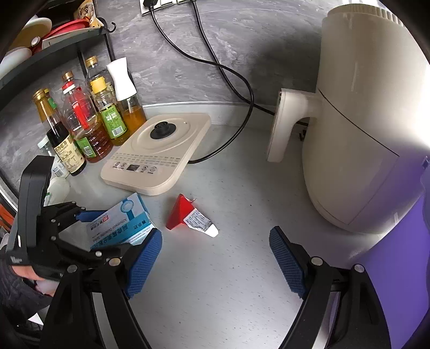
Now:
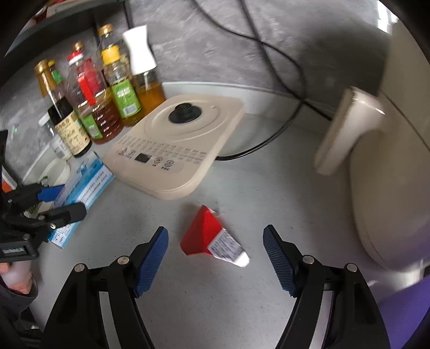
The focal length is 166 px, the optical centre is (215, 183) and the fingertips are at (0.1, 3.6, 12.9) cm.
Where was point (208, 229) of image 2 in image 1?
[183, 209]
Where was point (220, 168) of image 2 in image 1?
[192, 169]
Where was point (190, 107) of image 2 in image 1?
[166, 125]
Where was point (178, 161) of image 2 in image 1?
[160, 166]
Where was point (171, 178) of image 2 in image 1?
[155, 179]
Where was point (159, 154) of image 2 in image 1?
[145, 163]
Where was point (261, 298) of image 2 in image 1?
[232, 261]
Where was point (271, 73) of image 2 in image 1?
[229, 88]
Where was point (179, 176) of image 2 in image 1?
[161, 177]
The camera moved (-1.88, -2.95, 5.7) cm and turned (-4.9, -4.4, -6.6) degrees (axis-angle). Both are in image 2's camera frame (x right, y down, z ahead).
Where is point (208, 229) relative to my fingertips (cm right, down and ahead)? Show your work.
Same point in image 1: (183, 209)
Lens distortion: small
With the camera's turn undone = (183, 209) rotated by (4.9, 4.4, 6.6) degrees = (194, 191)
Shift in y = 191 − 229 = -38 px
Pixels from centre = 191 − 183 = 8 px
Depth = (focal length × move down − pixels from centre × move ahead) ÷ shift = (166 × (-2.95) − 8 × 5.7) ÷ (-38) = (-489.7 − 45.6) ÷ (-38) = -535.3 ÷ (-38) = 14.1 cm
Right of the camera ≈ -0.6 cm
Down from the camera ≈ 4.1 cm
Offset = (right, down, depth) − fingertips = (-0.6, 4.1, 14.1) − (0.1, 3.6, 12.9) = (-0.7, 0.5, 1.2) cm
Would closing now pinch that exact spot? maybe
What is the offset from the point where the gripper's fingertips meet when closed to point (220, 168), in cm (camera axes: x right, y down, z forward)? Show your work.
Same point in image 1: (192, 169)
Lens distortion: small
With the camera's turn undone = (192, 169) rotated by (4.9, 4.4, 6.6) degrees = (207, 153)
Shift in y = 153 − 168 = -15 px
Pixels from centre = 153 − 183 = -30 px
Depth = (focal length × move down − pixels from centre × move ahead) ÷ shift = (166 × (-2.95) − (-30) × 5.7) ÷ (-15) = (-489.7 − (-171)) ÷ (-15) = -318.7 ÷ (-15) = 21.2 cm
Right of the camera = (x − centre x) × depth ÷ focal length = (220 − 215) × 21.2 ÷ 166 = 0.6 cm
Down from the camera = (y − centre y) × depth ÷ focal length = (168 − 183) × 21.2 ÷ 166 = -1.9 cm
Offset = (right, down, depth) − fingertips = (0.6, -1.9, 21.2) − (0.1, 3.6, 12.9) = (0.5, -5.5, 8.3) cm
Would closing now pinch that exact spot? no
